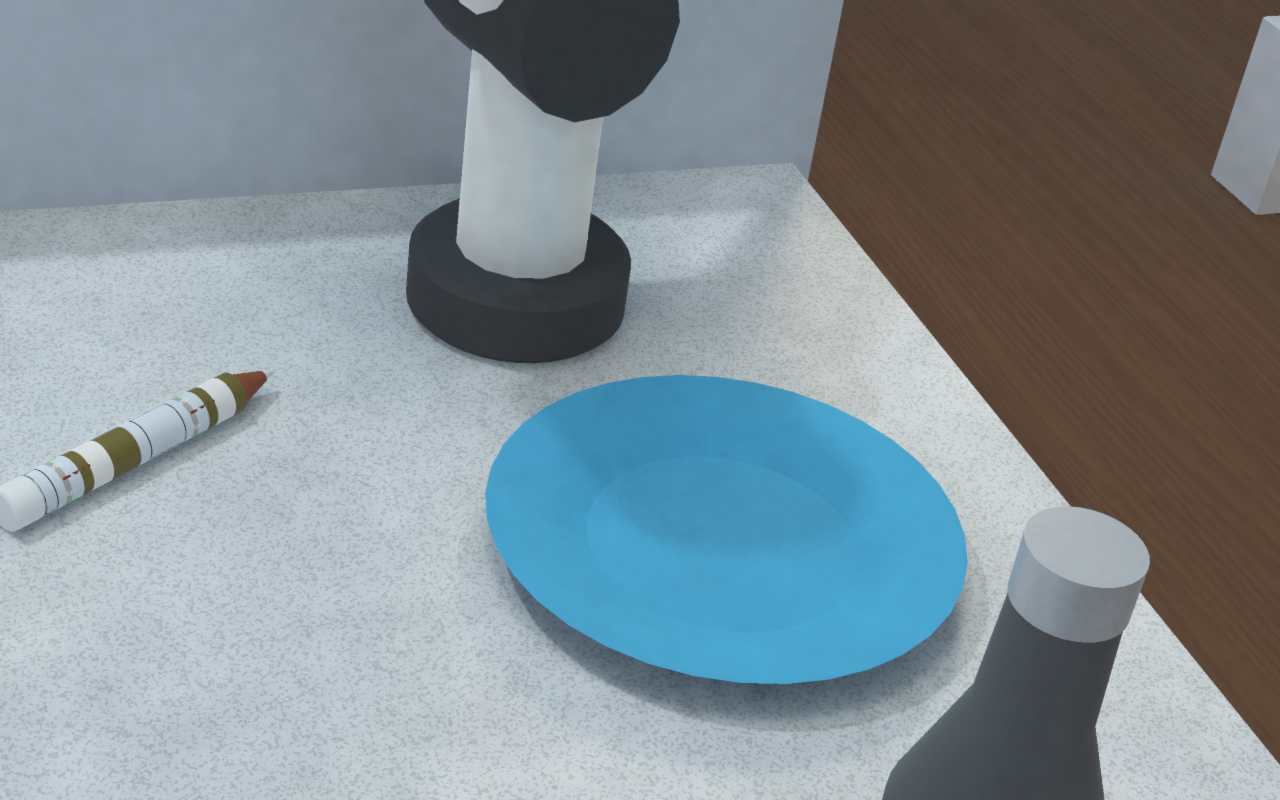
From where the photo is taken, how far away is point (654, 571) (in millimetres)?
788

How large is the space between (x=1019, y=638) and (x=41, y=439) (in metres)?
0.488

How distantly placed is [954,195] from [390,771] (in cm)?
228.9

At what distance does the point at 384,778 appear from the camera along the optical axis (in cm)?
68.4

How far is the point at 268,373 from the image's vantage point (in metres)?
0.855

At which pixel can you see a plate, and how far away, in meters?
[726,529], 0.816 meters

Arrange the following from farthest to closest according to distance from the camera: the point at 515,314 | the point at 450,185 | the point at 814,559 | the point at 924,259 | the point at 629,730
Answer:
the point at 924,259 > the point at 450,185 > the point at 515,314 > the point at 814,559 > the point at 629,730

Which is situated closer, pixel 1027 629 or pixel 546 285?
pixel 1027 629

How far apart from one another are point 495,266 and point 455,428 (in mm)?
86

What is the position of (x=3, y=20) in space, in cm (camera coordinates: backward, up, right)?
(-90.0, 17.5, -29.4)

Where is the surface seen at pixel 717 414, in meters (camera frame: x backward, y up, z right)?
(-0.870, -0.006, 0.035)

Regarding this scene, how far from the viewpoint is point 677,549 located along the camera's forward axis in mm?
802

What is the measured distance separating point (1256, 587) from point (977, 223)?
31.43 inches

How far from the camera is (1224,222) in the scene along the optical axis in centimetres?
290.5

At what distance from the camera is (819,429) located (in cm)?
86.7

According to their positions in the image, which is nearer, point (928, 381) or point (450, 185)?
point (928, 381)

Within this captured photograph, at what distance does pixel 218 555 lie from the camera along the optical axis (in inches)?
30.28

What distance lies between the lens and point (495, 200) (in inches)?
34.62
